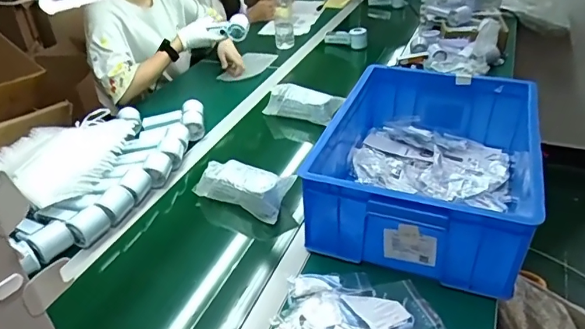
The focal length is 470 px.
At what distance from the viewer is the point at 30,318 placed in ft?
0.906

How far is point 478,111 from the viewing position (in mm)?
979

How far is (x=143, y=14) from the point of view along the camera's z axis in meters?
1.337

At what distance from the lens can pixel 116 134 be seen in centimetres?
104.6

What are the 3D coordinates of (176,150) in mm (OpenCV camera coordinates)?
(-253, -30, 1013)

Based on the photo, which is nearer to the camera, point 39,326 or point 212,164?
point 39,326

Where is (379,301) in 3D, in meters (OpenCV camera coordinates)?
(0.126, 0.200, 0.679)

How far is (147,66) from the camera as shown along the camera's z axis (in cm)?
121.0

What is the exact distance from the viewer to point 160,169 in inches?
37.70

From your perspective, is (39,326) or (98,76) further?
(98,76)

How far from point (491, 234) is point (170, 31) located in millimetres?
1133

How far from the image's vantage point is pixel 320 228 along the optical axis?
760 mm

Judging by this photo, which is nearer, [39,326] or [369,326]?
[39,326]

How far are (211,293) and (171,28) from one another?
38.22 inches

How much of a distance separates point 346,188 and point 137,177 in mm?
446

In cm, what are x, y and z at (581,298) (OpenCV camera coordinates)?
(96.8, 44.9, 157.0)

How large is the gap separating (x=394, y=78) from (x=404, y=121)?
0.111m

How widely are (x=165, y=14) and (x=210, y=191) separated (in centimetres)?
74.3

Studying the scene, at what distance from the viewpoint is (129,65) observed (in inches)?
49.22

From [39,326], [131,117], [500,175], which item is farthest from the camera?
[131,117]

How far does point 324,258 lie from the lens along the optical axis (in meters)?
0.780

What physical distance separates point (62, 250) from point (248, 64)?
0.913 meters

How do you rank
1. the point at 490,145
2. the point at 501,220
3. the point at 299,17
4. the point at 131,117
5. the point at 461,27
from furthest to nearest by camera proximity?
the point at 299,17 > the point at 461,27 > the point at 131,117 > the point at 490,145 > the point at 501,220
